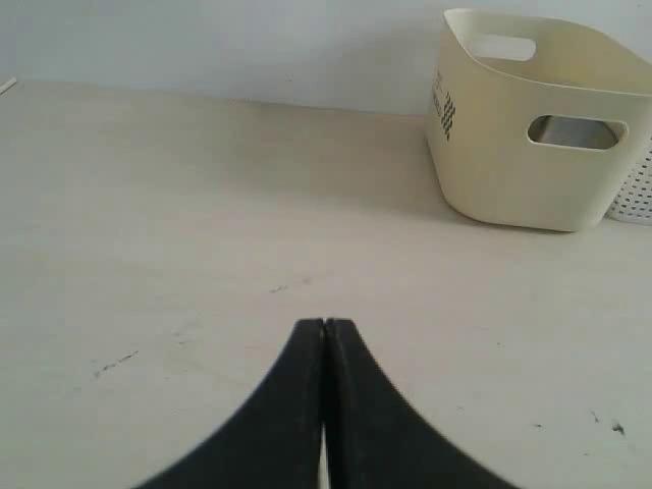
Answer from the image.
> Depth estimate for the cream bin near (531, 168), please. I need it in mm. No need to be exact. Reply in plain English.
Its depth is about 429 millimeters.
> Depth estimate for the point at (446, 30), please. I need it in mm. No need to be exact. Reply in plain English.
Its depth is about 519 millimeters.
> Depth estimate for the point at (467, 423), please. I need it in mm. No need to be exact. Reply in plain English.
Its depth is about 302 millimeters.
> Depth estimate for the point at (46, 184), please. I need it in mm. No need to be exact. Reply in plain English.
Its depth is about 466 millimeters.
